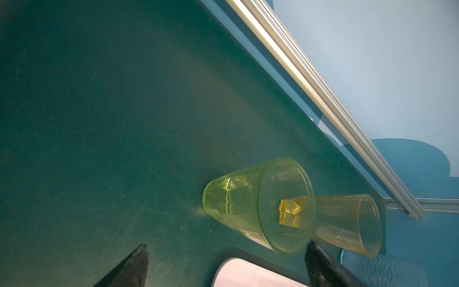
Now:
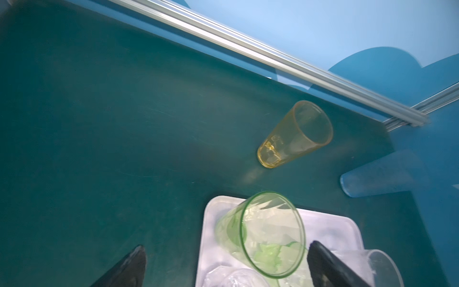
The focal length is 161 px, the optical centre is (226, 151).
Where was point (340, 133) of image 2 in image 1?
hidden
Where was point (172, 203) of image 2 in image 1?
[182, 254]
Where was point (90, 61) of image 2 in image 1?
[127, 23]
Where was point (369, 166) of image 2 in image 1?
[376, 257]
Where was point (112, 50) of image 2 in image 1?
[160, 18]
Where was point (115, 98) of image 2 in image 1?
[147, 89]
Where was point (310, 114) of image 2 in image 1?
[364, 207]
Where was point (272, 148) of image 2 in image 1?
hidden
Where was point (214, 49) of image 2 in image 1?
[273, 67]
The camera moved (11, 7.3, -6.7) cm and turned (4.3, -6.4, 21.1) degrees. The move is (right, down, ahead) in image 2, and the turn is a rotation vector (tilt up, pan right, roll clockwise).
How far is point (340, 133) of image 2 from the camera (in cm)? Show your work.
In image 1: hidden, so can't triangulate
Depth by eye ≈ 51.2 cm
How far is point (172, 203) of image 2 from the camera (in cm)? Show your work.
In image 1: (182, 254)
Lens distortion: small, but non-square pixels can throw off triangulation
Depth by eye ≈ 27.8 cm
